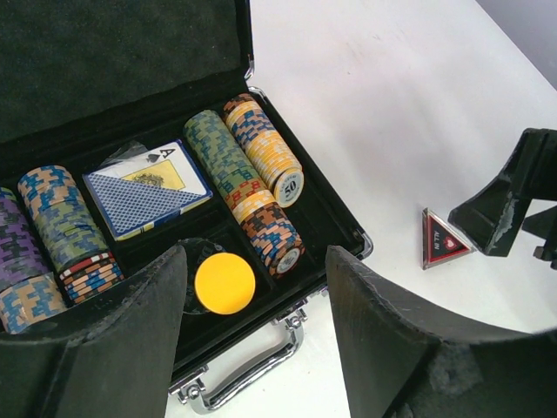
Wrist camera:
Q1. From the wrist camera, does the metal handle at <205, 401> show up left or right of the gripper?
A1. left

Q2. Where along the depth axis is the triangle token at <446, 246>, counting from the camera, in inches? Digits only.
A2. 15.8

Q3. For the triangle token at <446, 246>, what's the left/right correction for the gripper, in inches? Digits only. Use signs: + is right.
A3. 8.0

Q4. Compute the distance between the fingertips and the yellow button. (in inches) Digits only.
A4. 6.4

